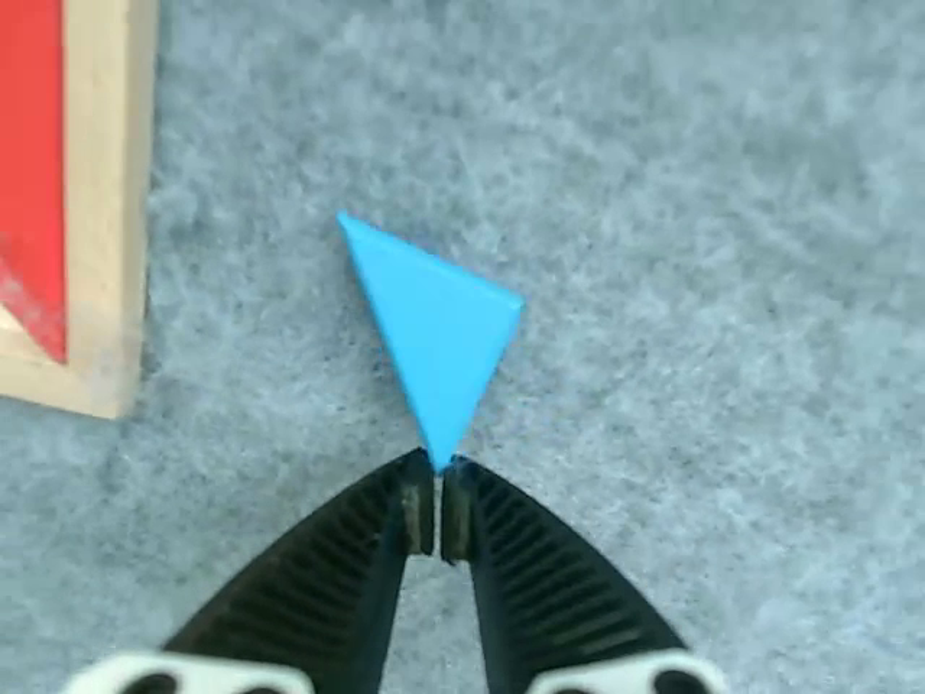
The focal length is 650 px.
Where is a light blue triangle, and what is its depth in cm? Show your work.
Position in the image: (448, 321)
Edge pixels: (386, 344), (513, 294)
Size in pixels = √((513 − 386)² + (344 − 294)²) = 136 px
Actual size ≈ 2.3 cm
Distance = focal length × actual size / size in pixels = 650 × 2.3 / 136 = 11.0 cm
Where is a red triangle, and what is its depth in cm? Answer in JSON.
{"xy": [20, 46], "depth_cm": 9.5}
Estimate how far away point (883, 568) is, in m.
0.141
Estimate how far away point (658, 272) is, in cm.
11.6
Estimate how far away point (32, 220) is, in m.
0.106
